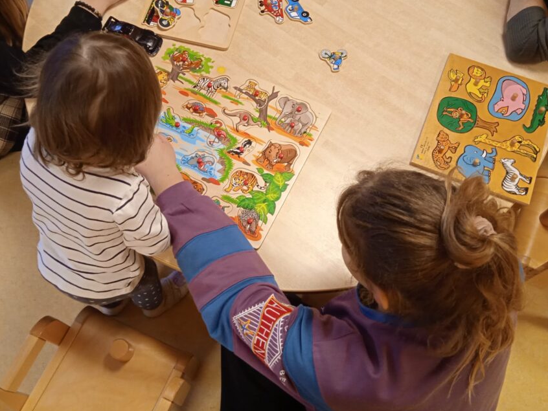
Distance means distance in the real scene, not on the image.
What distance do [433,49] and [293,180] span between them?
16.6 inches

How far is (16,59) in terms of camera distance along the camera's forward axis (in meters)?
0.90

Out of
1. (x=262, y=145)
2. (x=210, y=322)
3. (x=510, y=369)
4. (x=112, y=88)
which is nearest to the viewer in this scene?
(x=112, y=88)

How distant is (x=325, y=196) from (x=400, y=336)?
0.29 m

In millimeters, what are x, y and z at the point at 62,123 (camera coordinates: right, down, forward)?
(-267, -103, 554)

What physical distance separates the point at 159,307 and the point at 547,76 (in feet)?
3.57

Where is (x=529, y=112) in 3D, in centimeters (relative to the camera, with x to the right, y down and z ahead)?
(50, -18, 88)

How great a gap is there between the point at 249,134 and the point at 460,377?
0.52m

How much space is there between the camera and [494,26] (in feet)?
3.14

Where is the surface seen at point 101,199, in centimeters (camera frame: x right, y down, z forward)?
(-26, -1, 65)

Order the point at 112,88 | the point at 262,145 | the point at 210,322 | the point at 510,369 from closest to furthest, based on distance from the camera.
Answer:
the point at 112,88 → the point at 210,322 → the point at 262,145 → the point at 510,369

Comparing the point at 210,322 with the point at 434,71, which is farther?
the point at 434,71

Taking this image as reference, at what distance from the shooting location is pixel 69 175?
24.9 inches

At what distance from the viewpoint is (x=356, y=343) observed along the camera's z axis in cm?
61

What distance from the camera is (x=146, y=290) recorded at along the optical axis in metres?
1.07

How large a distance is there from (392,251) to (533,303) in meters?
1.09

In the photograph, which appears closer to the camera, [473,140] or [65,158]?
[65,158]

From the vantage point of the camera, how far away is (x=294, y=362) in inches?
24.6

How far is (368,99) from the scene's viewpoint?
2.88ft

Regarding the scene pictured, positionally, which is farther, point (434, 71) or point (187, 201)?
point (434, 71)

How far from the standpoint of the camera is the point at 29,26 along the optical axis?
912 millimetres

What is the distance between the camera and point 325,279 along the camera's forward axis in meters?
0.75

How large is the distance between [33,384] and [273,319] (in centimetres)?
91
